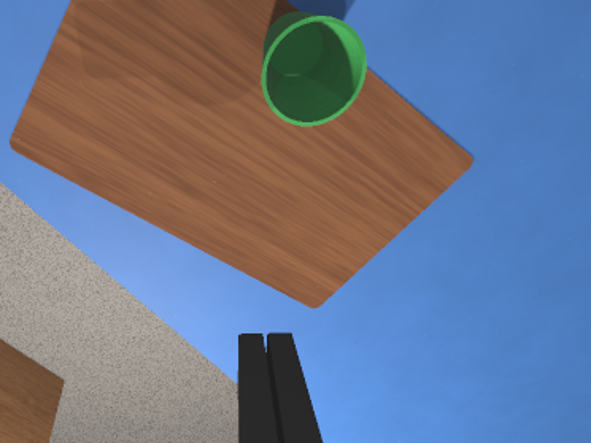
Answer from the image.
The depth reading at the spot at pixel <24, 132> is 0.40 meters.
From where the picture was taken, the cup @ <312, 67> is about 0.42 meters away.
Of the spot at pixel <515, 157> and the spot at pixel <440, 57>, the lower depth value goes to the spot at pixel <440, 57>.
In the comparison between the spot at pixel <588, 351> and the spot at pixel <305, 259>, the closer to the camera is the spot at pixel <305, 259>.
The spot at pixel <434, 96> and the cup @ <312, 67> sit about 0.12 meters from each other.
